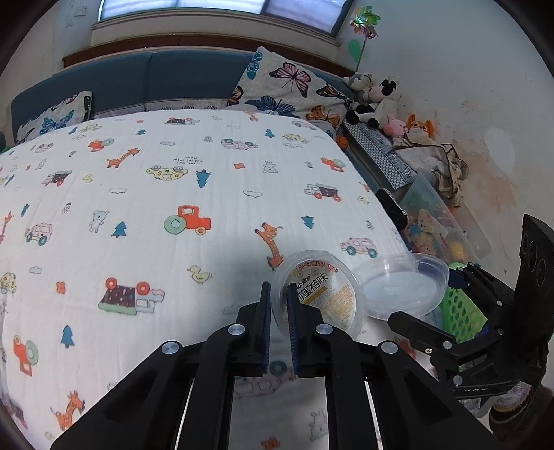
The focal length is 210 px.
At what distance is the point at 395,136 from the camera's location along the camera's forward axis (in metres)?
0.86

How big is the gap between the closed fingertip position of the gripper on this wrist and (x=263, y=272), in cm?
5.0

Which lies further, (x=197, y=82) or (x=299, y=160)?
(x=197, y=82)

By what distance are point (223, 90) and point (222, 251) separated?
98.3 cm

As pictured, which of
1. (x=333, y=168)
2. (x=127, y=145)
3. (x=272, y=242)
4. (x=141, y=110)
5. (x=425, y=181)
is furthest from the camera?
(x=141, y=110)

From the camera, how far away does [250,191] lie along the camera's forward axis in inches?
9.15

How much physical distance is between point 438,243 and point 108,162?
0.90 meters

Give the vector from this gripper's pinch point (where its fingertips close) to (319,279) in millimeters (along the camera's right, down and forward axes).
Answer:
(28, -7, 1)

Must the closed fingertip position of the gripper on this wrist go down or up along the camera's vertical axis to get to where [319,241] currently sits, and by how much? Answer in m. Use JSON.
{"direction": "up", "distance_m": 0.029}

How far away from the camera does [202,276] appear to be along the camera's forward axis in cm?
16.1

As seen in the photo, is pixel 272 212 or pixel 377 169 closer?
pixel 272 212

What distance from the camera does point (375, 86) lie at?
0.88 metres

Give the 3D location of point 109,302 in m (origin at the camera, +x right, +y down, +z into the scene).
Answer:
(-0.129, 0.051, 0.121)

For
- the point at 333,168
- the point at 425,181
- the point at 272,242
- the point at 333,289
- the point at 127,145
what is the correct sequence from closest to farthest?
the point at 333,289, the point at 272,242, the point at 127,145, the point at 333,168, the point at 425,181

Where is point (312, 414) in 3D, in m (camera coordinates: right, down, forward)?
(0.027, 0.135, 0.117)

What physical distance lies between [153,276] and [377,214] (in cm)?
28.3

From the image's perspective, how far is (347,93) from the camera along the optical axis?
991 mm

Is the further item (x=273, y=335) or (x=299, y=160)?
(x=299, y=160)

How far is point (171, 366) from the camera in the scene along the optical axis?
57 millimetres

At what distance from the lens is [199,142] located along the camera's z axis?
26.4cm

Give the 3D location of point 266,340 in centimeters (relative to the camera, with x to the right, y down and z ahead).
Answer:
(-0.4, 4.1, 7.7)

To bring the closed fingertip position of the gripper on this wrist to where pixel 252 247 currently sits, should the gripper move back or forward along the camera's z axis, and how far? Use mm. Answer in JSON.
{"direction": "forward", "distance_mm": 60}

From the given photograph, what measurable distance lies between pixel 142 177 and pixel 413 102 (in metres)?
1.28

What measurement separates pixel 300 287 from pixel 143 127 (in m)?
0.33

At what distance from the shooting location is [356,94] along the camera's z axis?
1.00 metres

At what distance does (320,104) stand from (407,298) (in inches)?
40.72

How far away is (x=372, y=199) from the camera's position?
297 millimetres
